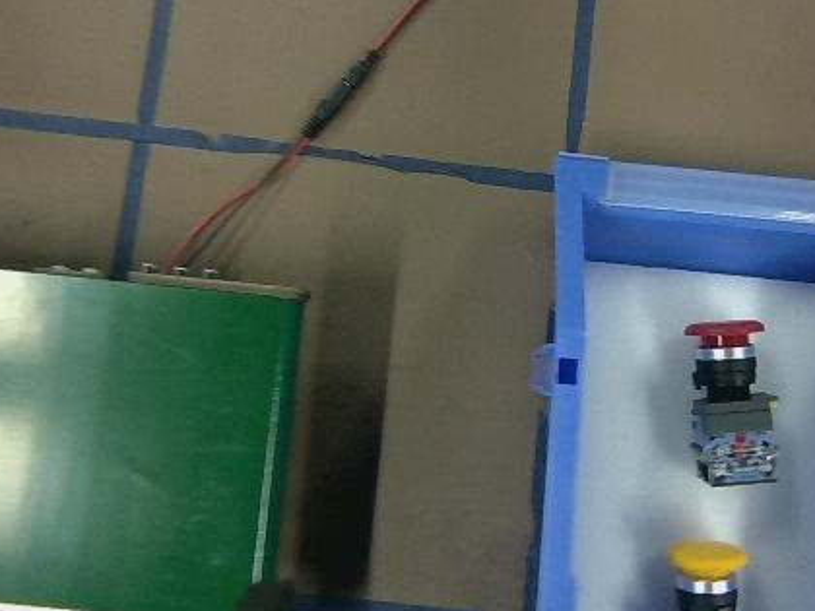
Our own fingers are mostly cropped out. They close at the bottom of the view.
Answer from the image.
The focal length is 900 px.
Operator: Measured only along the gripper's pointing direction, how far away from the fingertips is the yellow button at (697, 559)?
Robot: Along where the gripper points, the separation between its tips and the yellow button at (697, 559) is 0.256m.
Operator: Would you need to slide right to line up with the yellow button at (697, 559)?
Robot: yes
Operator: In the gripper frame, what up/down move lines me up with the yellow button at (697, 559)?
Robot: The up/down move of the end effector in its own frame that lines it up with the yellow button at (697, 559) is 0.106m down.
